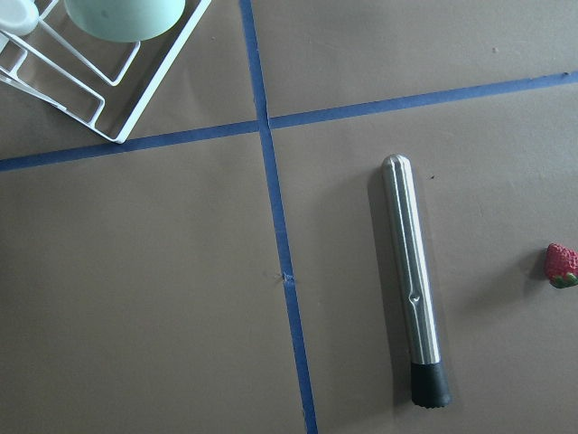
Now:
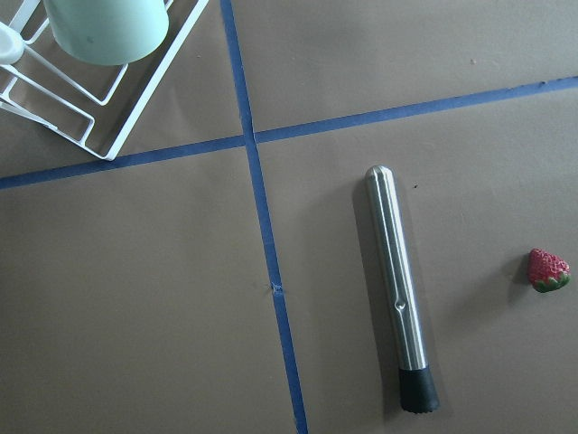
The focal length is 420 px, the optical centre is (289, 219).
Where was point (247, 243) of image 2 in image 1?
[259, 231]
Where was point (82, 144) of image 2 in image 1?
[92, 125]
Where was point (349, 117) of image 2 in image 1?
[367, 104]
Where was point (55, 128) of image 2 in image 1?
[64, 109]
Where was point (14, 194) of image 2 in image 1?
[21, 176]
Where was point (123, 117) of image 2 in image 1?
[134, 98]
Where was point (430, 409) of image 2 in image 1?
[442, 404]
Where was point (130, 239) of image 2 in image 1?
[139, 224]
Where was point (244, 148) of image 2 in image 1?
[257, 134]
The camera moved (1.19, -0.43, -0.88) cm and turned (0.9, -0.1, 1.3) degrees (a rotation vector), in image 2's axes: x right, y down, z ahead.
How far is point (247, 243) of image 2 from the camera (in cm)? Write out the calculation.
Match in image 1: (259, 231)
Lens distortion: small
Without the rotation = (259, 231) rotated by (-0.9, 0.1, -1.3) degrees = (260, 238)
Parallax in x = 260 - 247 = 13 px
Pixels from centre = 260 - 289 = -29 px
Depth = (focal length · move right - pixels from centre · move ahead) / parallax = (420 · 1.19 - (-29) · (-0.88)) / 13 = (499.8 - 25.52) / 13 = 474.28 / 13 = 36.5 cm
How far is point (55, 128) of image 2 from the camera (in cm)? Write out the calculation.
Match in image 1: (64, 109)
Lens distortion: small
Without the rotation = (64, 109) rotated by (-0.9, 0.1, -1.3) degrees = (63, 121)
Parallax in x = 63 - 55 = 8 px, too small to triangulate
Depth ≈ 35.9 cm
